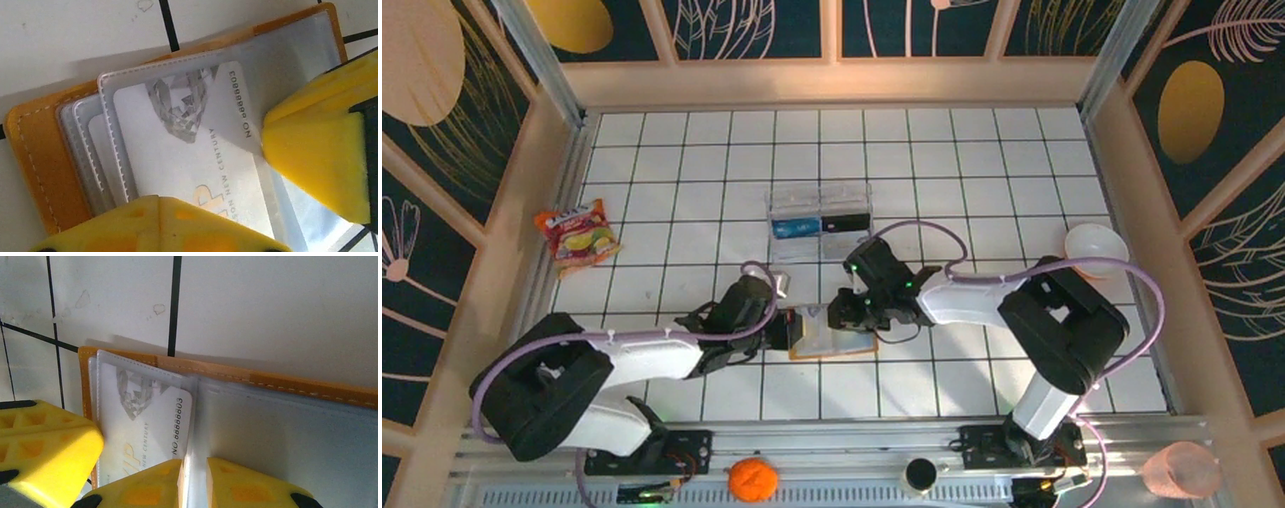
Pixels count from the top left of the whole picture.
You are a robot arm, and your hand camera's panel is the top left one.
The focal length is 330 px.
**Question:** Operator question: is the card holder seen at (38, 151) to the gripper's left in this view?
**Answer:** yes

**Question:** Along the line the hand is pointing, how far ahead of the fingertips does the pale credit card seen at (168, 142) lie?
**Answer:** approximately 16 mm

